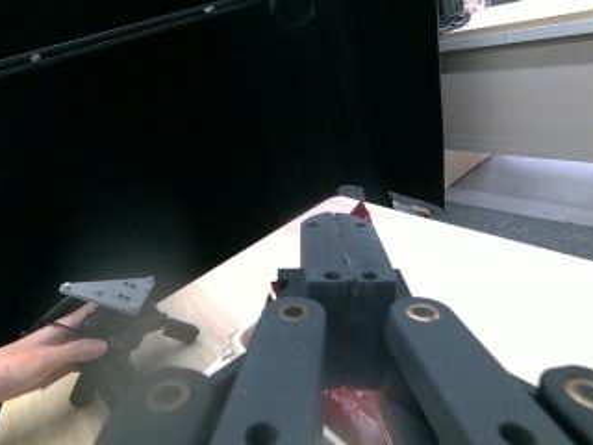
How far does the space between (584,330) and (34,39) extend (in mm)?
1296

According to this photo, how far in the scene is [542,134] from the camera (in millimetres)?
1526

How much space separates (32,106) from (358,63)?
1127 millimetres

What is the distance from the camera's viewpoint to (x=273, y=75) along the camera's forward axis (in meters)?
1.516

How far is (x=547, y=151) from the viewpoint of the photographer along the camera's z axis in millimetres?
1541

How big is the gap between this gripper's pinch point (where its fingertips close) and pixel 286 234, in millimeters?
578

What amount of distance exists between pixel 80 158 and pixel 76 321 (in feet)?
2.953

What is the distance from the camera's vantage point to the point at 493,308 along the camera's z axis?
419 mm

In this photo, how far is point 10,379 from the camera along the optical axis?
1.214ft

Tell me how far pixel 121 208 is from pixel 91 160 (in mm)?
169

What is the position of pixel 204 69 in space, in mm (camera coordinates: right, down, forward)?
(-306, -509, 1339)

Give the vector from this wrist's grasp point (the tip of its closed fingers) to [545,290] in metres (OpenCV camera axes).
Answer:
(0.253, 0.065, 0.309)

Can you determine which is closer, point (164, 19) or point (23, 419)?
point (23, 419)

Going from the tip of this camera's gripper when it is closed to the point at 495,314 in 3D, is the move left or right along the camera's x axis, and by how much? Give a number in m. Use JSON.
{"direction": "right", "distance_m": 0.195}

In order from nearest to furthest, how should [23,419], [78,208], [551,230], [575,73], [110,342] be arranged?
[110,342]
[23,419]
[78,208]
[575,73]
[551,230]

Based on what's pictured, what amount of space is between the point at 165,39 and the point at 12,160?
562mm

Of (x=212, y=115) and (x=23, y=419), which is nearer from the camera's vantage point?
(x=23, y=419)

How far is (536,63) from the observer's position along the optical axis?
1425mm

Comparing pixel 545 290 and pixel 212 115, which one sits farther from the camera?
pixel 212 115

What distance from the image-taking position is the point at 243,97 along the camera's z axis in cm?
145.5

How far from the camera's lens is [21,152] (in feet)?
3.523

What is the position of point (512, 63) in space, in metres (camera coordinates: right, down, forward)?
(0.803, -0.590, 1.486)

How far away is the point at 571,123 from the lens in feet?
4.691

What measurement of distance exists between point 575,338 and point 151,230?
122.6 centimetres

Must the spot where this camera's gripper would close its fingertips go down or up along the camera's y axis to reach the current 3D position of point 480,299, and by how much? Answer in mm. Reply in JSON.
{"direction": "down", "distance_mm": 77}

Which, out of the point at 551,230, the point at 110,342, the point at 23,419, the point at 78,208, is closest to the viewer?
the point at 110,342

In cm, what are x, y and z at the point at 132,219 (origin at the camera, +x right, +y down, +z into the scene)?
(-52.7, -0.9, 129.2)
